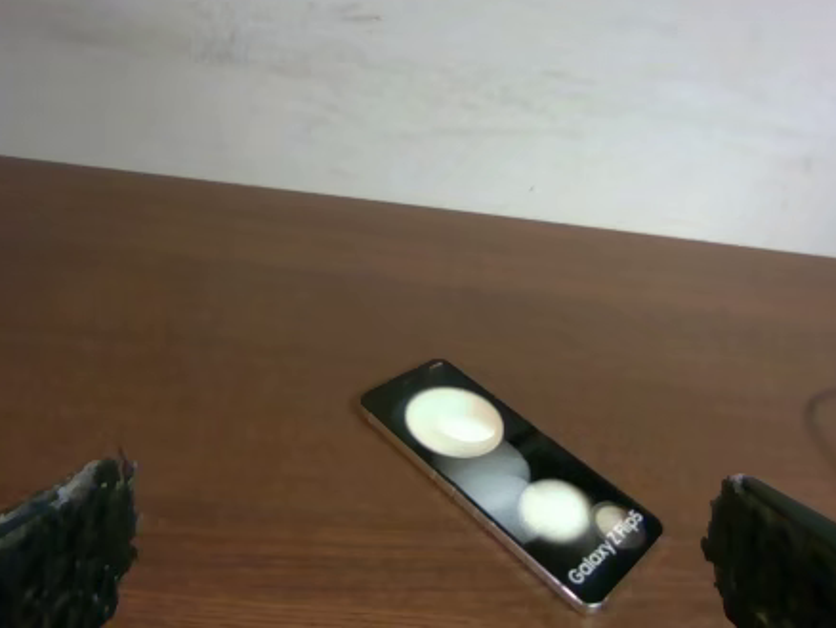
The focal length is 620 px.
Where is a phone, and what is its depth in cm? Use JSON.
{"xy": [575, 529], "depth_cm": 30.3}
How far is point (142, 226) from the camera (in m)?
0.509
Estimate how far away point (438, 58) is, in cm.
55.2
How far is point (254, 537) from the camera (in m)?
0.278
